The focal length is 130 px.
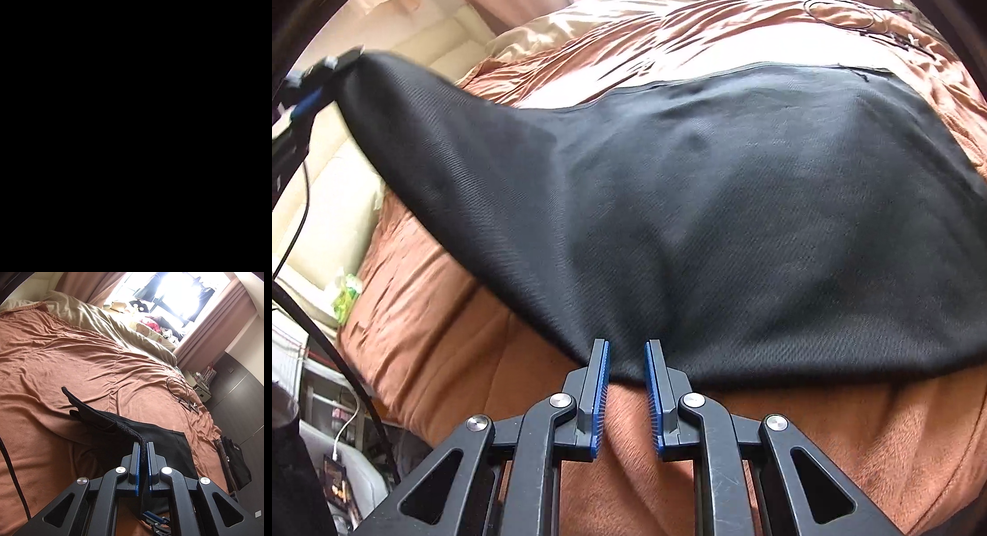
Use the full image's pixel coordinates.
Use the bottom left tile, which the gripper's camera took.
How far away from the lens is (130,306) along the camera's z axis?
44.21 inches

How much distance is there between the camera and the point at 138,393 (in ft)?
1.664

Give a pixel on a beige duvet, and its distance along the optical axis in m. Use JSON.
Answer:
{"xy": [108, 324], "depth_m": 0.764}

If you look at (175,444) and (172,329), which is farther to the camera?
(172,329)

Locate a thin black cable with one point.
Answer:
(180, 387)

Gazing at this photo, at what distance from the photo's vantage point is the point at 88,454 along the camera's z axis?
23.2cm

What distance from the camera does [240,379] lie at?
111.4 cm

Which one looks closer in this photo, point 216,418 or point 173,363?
point 173,363

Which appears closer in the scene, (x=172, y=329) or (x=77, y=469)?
(x=77, y=469)

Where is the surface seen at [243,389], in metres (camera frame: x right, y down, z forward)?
(1.347, -0.213, 1.067)

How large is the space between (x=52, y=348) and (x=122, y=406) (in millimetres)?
405

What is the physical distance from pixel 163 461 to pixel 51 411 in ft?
0.914

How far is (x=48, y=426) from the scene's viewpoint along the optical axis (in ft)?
0.735

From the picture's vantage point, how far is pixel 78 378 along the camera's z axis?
395mm

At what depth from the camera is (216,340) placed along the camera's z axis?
125.1cm

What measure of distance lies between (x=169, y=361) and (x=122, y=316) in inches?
27.07

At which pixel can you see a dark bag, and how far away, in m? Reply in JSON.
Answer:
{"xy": [232, 462], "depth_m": 0.401}

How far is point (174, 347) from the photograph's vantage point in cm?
142.5

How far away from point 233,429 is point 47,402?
165.0 centimetres

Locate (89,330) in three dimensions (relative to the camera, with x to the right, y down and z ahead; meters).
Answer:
(-0.264, -0.445, 0.632)
